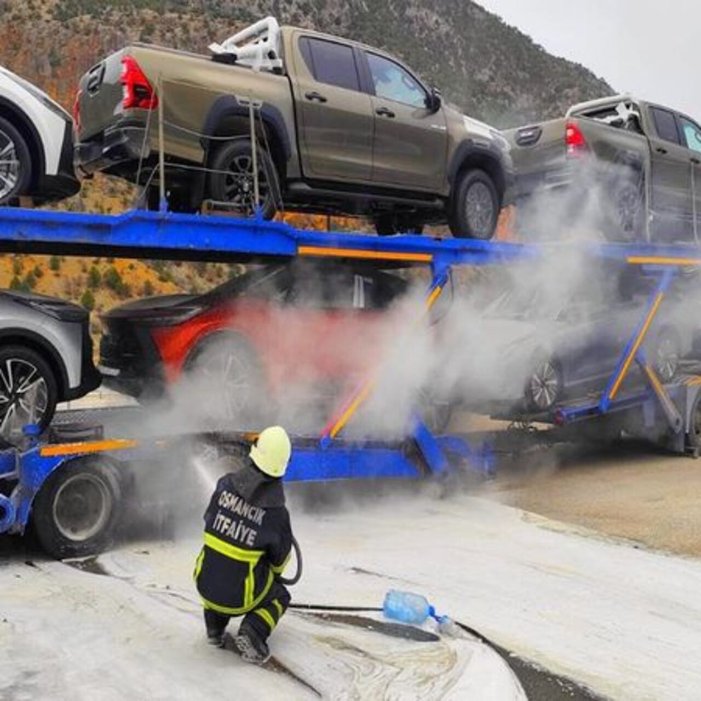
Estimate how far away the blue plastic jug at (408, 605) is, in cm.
453.1
